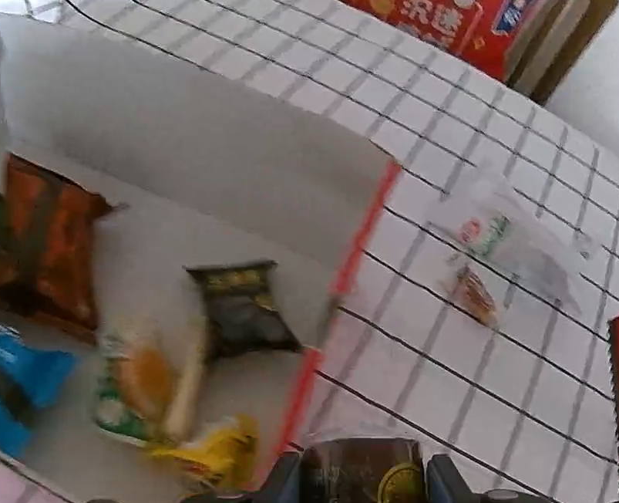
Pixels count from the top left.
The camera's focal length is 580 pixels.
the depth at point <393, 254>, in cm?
roughly 39.2 cm
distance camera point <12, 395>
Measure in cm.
roughly 25.2 cm
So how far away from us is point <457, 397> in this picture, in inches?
roughly 13.3 in
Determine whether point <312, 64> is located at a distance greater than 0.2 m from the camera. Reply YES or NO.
YES
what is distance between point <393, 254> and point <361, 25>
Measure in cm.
roughly 28.0 cm
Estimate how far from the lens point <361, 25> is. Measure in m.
roughly 0.550 m
